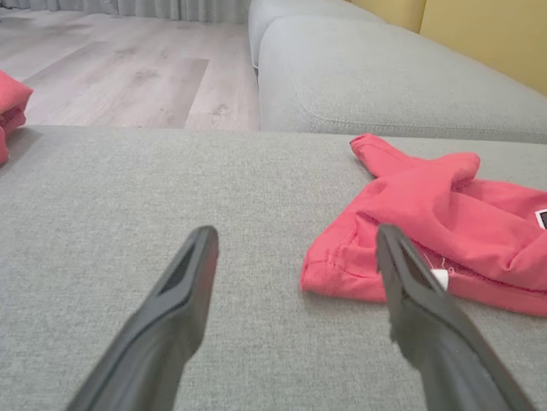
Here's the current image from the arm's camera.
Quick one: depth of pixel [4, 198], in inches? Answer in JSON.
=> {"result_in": 11.5}
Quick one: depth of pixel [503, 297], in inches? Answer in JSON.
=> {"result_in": 8.3}
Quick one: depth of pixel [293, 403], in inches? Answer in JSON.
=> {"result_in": 6.8}
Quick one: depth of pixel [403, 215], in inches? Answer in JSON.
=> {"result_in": 9.1}
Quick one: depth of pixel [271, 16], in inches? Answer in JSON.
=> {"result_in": 63.0}
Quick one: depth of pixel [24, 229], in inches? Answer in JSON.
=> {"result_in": 10.2}
